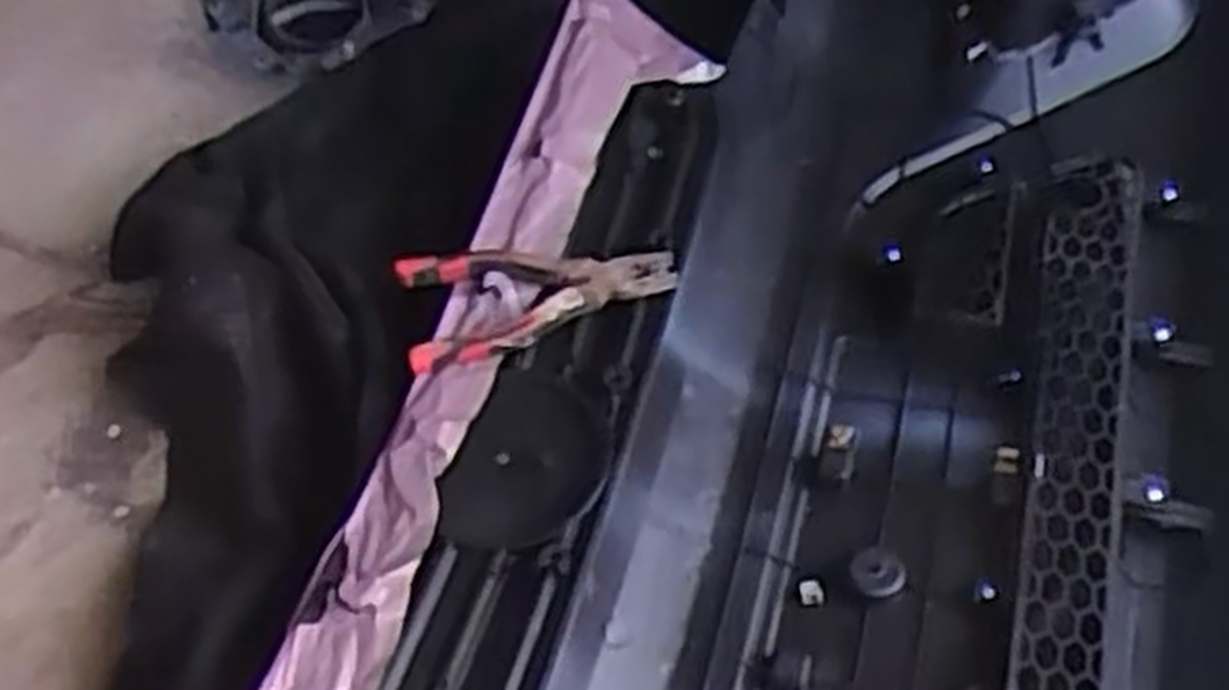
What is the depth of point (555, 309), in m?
0.897
